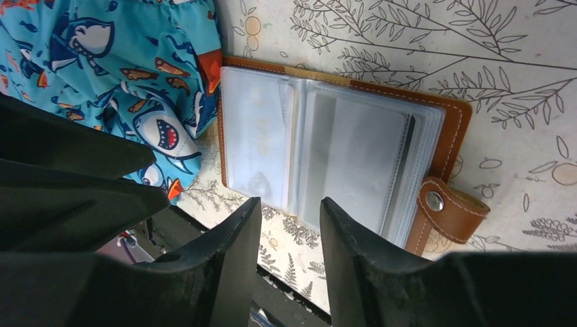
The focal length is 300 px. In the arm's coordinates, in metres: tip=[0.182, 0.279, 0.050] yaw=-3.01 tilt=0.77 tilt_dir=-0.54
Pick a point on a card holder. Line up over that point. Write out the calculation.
Card holder: at (327, 135)
Going straight down, the gripper lands at: (325, 178)
Gap right in the picture ~ 0.000 m
Gap up in the picture ~ 0.026 m
Picture right, in the arm's axes = (cos(yaw), sin(yaw)) = (cos(-3.01), sin(-3.01)) = (-0.991, -0.131)
Picture up, in the arm's axes = (-sin(yaw), cos(yaw)) = (0.131, -0.991)
Move = gap right * picture right + gap up * picture up = 0.000 * (-0.991, -0.131) + 0.026 * (0.131, -0.991) = (0.003, -0.026) m
Target = tip + move = (0.182, 0.279) + (0.003, -0.026) = (0.185, 0.253) m
Length of the move = sqrt(0.003**2 + (-0.026)**2) = 0.026 m
Lined up already (within 0.02 m)? 0.026 >= 0.02, so no
